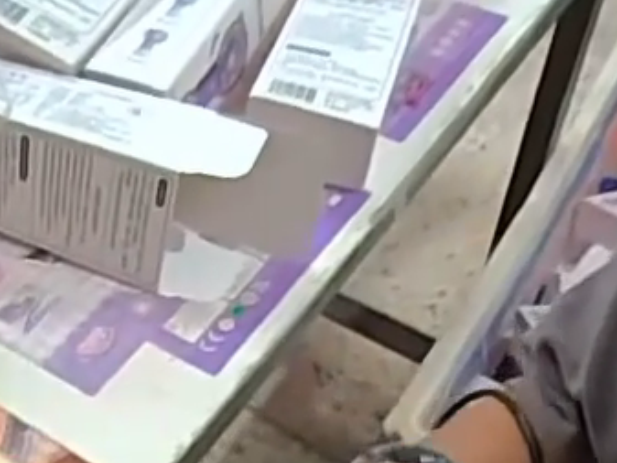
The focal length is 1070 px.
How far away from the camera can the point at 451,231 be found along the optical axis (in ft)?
5.325

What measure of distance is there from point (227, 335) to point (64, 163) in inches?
5.14

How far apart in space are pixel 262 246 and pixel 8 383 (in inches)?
7.05

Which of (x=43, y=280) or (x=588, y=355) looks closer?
(x=588, y=355)

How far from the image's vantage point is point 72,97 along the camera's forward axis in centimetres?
59.6

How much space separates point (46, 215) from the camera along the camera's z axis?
60.0cm

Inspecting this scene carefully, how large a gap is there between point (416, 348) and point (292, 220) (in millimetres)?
709

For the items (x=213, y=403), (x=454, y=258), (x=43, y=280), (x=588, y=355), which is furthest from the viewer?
(x=454, y=258)

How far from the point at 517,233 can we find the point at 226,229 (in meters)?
0.489

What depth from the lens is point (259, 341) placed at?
57.4 centimetres

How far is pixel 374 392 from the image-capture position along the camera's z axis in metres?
1.426

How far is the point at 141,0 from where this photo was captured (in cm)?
65.0

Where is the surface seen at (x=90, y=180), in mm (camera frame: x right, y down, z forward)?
(-120, -28, 579)

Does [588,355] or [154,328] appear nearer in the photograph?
[588,355]

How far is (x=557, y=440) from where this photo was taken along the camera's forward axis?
16.25 inches

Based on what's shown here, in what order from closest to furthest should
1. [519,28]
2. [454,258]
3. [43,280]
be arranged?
[43,280] → [519,28] → [454,258]

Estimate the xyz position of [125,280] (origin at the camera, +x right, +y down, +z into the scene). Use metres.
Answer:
(-0.104, 0.028, 0.601)

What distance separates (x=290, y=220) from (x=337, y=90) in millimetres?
84

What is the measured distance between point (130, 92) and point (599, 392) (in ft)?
1.056

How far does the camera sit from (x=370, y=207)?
0.669m

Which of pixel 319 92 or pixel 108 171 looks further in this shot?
pixel 319 92

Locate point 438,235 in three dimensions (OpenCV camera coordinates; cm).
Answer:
(19.3, 0.6, 161.3)

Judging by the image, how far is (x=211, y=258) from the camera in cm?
61.0
